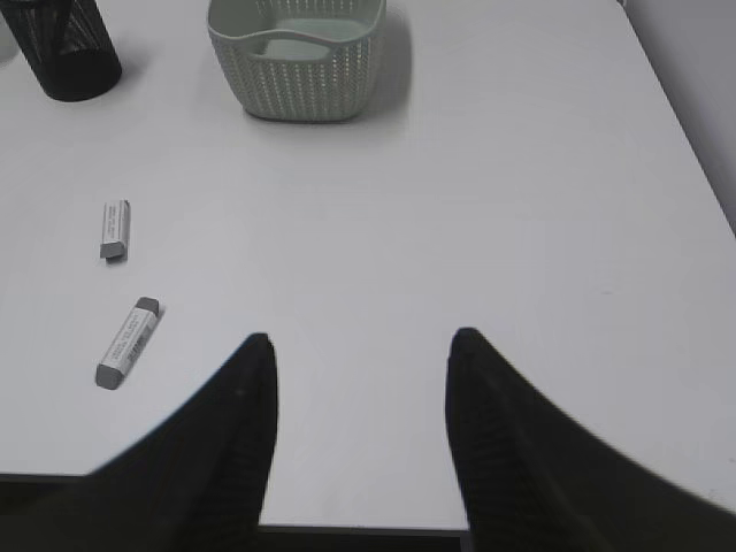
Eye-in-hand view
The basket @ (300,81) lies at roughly 0.484 m from the camera.
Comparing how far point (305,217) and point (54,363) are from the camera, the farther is point (305,217).
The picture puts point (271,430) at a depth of 0.111 m.
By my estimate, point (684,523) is 0.058 m from the camera.
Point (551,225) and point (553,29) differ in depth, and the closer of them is point (551,225).
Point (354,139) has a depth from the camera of 0.519 m.
